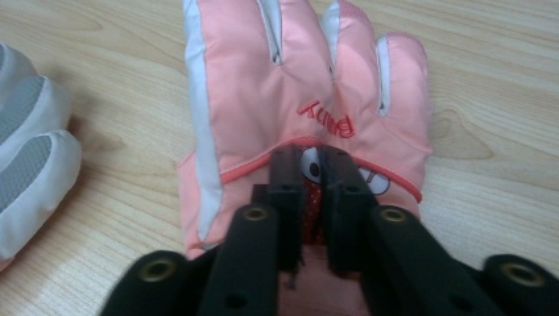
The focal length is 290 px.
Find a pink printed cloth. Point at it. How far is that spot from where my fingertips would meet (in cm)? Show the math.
Where the fingertips would meet: pixel (301, 179), depth: about 11.2 cm
Pink printed cloth: pixel (297, 82), depth: about 10.0 cm
Ahead = object depth - fingertip depth = 10.0 - 11.2 = -1.2 cm
Right of the fingertips: about -0.2 cm
Down from the fingertips: about -3.5 cm
Distance = sqrt(ahead^2 + right^2 + down^2) = sqrt((-1.2)^2 + (-0.2)^2 + (-3.5)^2) = 3.7 cm
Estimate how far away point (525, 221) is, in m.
0.11
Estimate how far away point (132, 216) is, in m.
0.13
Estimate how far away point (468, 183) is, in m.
0.12
